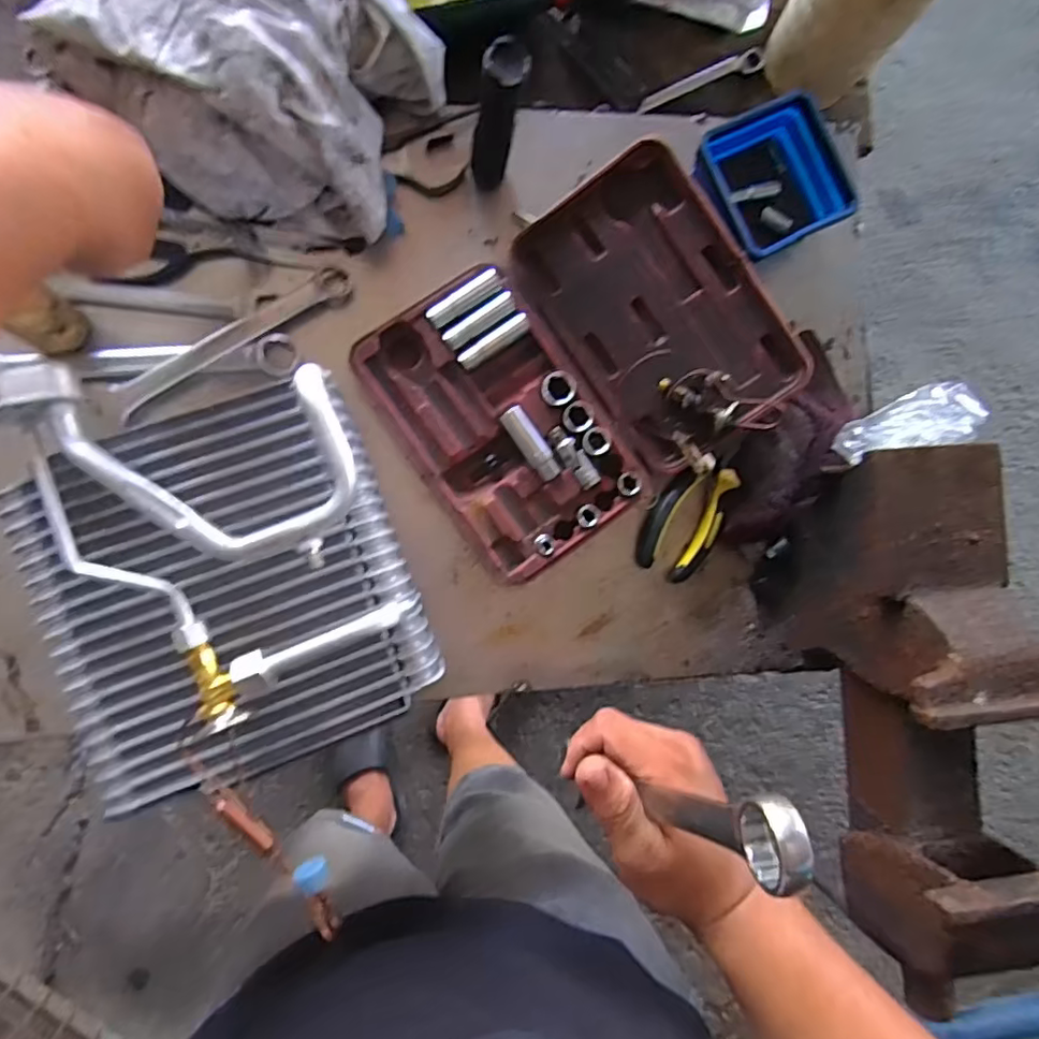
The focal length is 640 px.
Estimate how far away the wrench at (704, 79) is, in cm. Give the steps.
Edges: (637, 108), (763, 56)
Real size across the view ≈ 13.0 cm
Apparent size = √((763 - 637)² + (108 - 56)²) = 136 px
Depth = focal length · real size / apparent size = 640 · 13.0 / 136 = 61.2 cm
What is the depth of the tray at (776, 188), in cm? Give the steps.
Edges: (712, 204), (835, 144)
Real size across the view ≈ 11.9 cm
Apparent size = √((835 - 712)² + (204 - 144)²) = 137 px
Depth = focal length · real size / apparent size = 640 · 11.9 / 137 = 55.6 cm
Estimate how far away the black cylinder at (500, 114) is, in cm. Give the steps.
Edges: (510, 35), (491, 192)
Real size across the view ≈ 12.0 cm
Apparent size = √((510 - 491)² + (192 - 35)²) = 158 px
Depth = focal length · real size / apparent size = 640 · 12.0 / 158 = 48.6 cm
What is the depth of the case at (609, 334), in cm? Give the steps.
Edges: (419, 477), (748, 260)
Real size across the view ≈ 32.4 cm
Apparent size = √((748 - 419)² + (477 - 260)²) = 394 px
Depth = focal length · real size / apparent size = 640 · 32.4 / 394 = 52.6 cm
